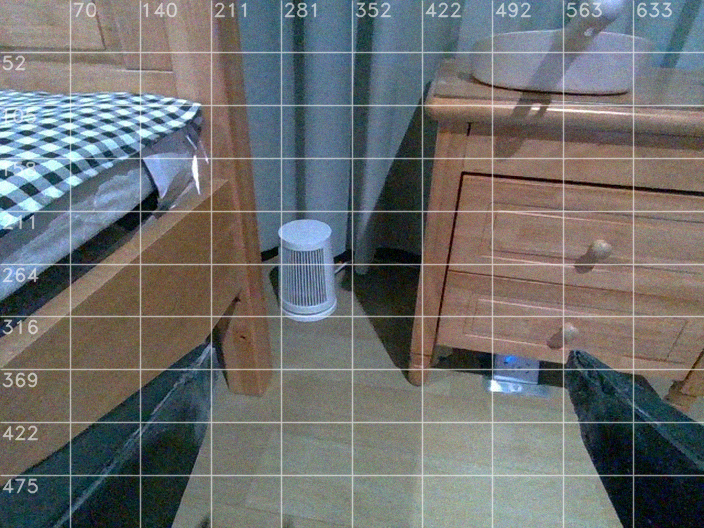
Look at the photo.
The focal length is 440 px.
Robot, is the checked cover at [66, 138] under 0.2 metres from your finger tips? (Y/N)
N
